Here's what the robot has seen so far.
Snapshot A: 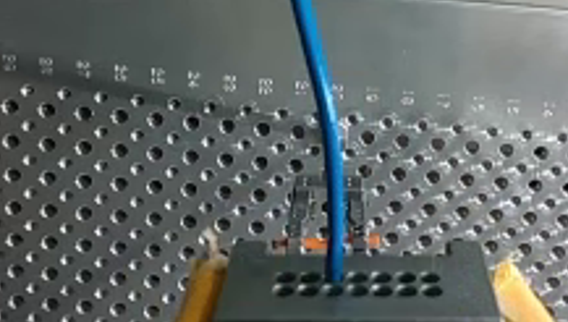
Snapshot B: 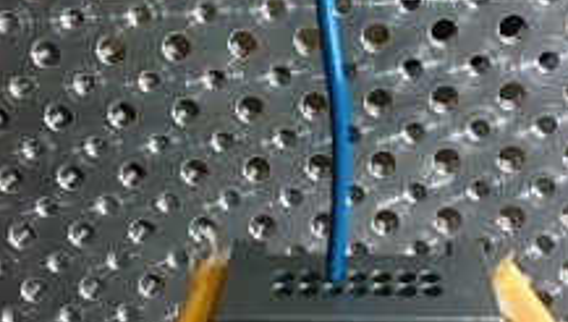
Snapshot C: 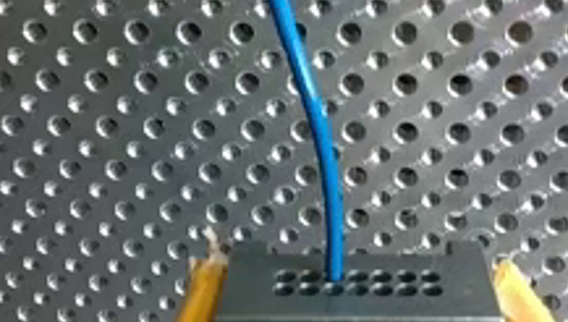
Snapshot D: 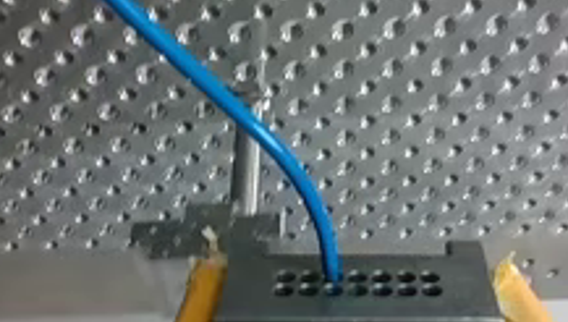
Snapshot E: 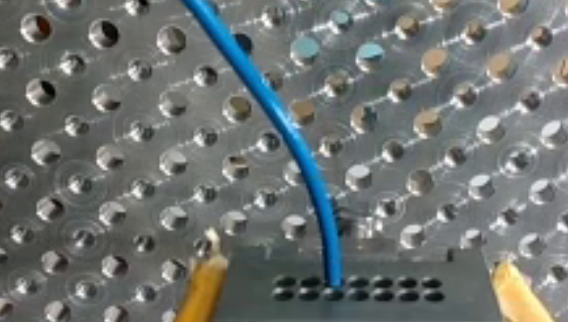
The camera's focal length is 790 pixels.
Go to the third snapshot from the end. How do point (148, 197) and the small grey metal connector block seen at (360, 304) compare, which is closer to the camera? I'd say the small grey metal connector block seen at (360, 304).
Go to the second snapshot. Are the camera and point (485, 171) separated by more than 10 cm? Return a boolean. True
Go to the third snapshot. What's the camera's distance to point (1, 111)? Approximately 33.0 cm.
